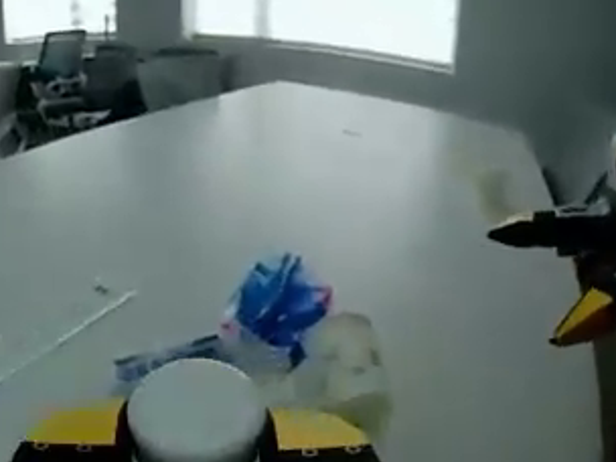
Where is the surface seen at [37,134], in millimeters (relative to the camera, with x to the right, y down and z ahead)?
(-1433, -506, 1916)

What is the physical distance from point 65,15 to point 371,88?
2.85 metres

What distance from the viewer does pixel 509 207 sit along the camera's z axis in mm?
736

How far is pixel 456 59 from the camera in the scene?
2078mm

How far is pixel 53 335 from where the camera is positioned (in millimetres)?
391

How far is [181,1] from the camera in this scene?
2.58 m

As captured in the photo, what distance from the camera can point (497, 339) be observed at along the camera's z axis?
0.45 m

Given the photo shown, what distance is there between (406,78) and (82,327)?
220.1cm

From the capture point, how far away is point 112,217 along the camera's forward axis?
609 millimetres

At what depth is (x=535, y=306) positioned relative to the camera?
1.640 feet

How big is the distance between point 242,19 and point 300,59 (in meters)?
0.53

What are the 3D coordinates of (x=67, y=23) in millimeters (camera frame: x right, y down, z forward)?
(-2100, -1874, 3071)

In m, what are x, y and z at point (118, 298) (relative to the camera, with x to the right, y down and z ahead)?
(-0.215, 0.082, 0.455)

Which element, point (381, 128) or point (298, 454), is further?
point (381, 128)

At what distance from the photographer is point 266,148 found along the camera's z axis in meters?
0.89

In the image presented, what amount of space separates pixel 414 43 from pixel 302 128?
1.53 meters

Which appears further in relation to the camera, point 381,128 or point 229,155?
point 381,128

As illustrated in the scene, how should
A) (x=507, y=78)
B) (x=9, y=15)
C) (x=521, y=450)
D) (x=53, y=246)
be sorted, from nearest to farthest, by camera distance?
(x=521, y=450)
(x=53, y=246)
(x=507, y=78)
(x=9, y=15)

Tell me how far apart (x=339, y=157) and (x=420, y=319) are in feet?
1.57

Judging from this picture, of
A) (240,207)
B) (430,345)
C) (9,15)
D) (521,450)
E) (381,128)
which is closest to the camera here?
(521,450)

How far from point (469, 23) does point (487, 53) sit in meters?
0.18

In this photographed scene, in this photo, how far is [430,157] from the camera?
92.4 cm
